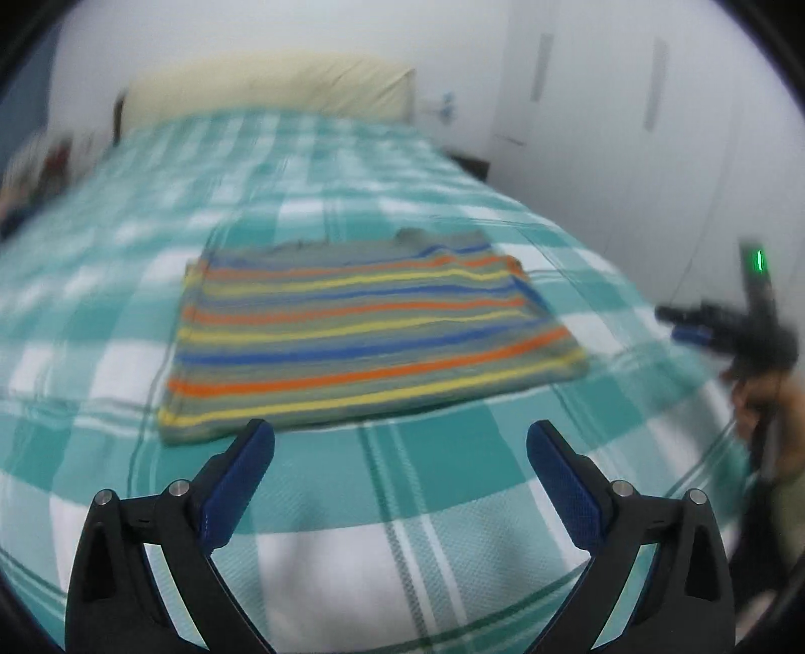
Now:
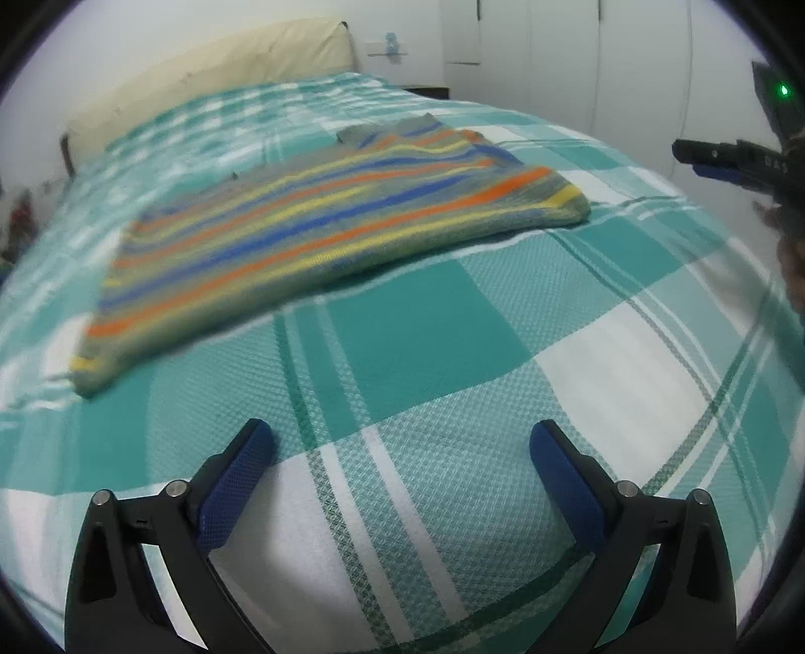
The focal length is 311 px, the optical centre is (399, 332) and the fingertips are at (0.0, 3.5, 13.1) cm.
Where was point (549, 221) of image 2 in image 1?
[556, 378]
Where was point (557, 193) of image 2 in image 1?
[566, 354]
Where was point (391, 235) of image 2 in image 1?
[446, 384]
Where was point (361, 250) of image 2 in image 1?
[425, 393]
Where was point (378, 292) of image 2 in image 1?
[435, 422]
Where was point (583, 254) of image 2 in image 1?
[573, 408]
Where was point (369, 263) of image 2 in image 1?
[429, 403]
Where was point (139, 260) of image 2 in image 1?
[215, 319]
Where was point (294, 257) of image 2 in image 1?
[375, 384]
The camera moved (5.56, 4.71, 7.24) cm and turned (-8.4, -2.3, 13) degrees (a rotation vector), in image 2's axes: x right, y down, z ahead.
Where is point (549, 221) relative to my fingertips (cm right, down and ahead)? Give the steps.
In image 1: (556, 378)
Lens distortion: too large to triangulate
Depth ≈ 18.6 cm
Right of the camera ≈ 10.3 cm
Down from the camera ≈ -7.6 cm
Offset = (right, down, depth) − fingertips = (10.3, -7.6, 18.6) − (0.0, 3.5, 13.1) = (10.3, -11.1, 5.5) cm
Between the fingers? no
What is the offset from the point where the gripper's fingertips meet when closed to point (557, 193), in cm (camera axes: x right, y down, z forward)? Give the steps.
In image 1: (566, 354)
Lens distortion: too large to triangulate
Depth ≈ 19.6 cm
Right of the camera ≈ 11.9 cm
Down from the camera ≈ -10.4 cm
Offset = (right, down, depth) − fingertips = (11.9, -10.4, 19.6) − (0.0, 3.5, 13.1) = (11.9, -13.9, 6.5) cm
Between the fingers? no
